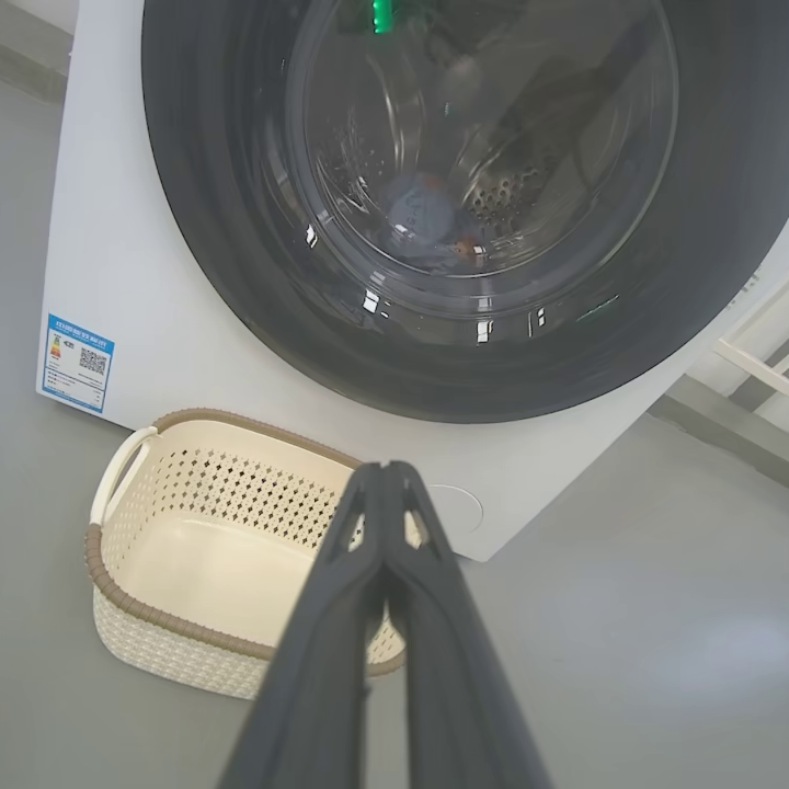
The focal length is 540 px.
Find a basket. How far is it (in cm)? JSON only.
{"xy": [207, 524], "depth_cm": 56.9}
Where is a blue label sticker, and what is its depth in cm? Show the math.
Pixel: (76, 349)
Endpoints: (44, 358), (110, 370)
Size in pixels = sqrt((110 - 44)^2 + (370 - 358)^2) = 67 px
Physical size: about 7.0 cm
Depth = focal length * physical size / size in pixels = 540 * 7.0 / 67 = 56.4 cm
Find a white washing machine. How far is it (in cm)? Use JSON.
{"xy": [281, 237], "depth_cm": 42.7}
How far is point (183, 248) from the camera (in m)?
0.456
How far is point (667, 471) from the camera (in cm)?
117.3
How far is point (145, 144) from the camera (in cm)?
40.6
